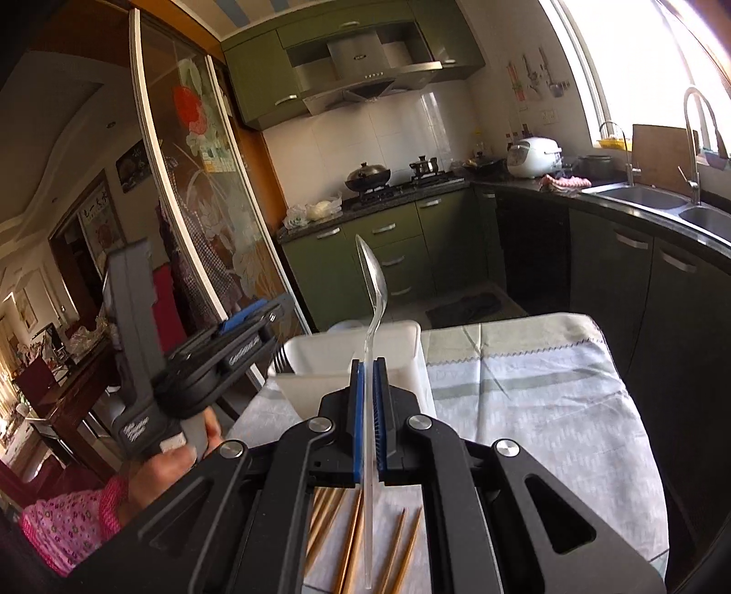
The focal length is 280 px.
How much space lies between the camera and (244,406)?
1585 millimetres

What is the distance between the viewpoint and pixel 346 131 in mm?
1873

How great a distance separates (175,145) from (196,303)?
69.2cm

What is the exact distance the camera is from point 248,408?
0.46m

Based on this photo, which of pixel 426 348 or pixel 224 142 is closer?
pixel 426 348

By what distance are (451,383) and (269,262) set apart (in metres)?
1.39

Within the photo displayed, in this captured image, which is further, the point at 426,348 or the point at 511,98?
the point at 511,98

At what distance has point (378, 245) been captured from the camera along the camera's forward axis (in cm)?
172.9

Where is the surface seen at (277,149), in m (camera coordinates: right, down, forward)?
(-0.670, -1.192, 1.908)

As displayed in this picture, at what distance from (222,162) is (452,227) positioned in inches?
55.20

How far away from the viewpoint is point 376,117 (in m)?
1.83

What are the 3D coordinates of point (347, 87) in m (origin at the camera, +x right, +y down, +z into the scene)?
(-0.095, -1.345, 1.398)

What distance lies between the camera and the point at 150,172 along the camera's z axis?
183.9 centimetres

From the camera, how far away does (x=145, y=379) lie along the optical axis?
10.8cm

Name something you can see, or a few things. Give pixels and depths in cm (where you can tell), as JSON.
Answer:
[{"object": "basket", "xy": [301, 389], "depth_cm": 24.6}, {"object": "clear plastic spoon", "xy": [373, 279]}, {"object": "pale patterned cloth", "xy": [526, 411], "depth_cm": 28.5}]

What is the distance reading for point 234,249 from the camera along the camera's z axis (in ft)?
3.77

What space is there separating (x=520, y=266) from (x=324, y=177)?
153.3 centimetres

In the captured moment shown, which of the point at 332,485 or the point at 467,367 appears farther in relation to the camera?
the point at 467,367
